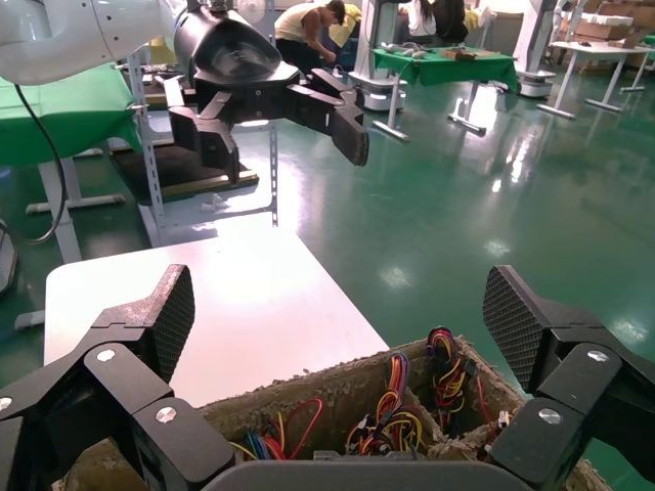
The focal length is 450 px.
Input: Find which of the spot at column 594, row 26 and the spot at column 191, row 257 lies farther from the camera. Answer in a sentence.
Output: In terms of distance to the camera, between the spot at column 594, row 26 and the spot at column 191, row 257 the larger belongs to the spot at column 594, row 26.
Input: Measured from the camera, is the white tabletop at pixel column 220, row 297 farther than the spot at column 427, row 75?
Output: no
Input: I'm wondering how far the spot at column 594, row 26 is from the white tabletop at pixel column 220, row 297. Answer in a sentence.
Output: The distance separating the white tabletop at pixel column 220, row 297 and the spot at column 594, row 26 is roughly 594.1 centimetres.
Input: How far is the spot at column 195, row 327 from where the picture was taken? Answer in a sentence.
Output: Measured from the camera, the spot at column 195, row 327 is 81.3 centimetres away.
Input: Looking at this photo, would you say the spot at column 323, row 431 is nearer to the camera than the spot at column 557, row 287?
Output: yes
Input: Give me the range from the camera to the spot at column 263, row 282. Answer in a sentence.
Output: In this image, the depth of the spot at column 263, row 282 is roughly 94.1 centimetres.
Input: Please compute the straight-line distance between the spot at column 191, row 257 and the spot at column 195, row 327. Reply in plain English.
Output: Straight-line distance, the spot at column 191, row 257 to the spot at column 195, row 327: 23.4 centimetres.
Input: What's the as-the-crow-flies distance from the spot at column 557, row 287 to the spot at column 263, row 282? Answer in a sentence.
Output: Measured point to point, the spot at column 557, row 287 and the spot at column 263, row 282 are 163.1 centimetres apart.
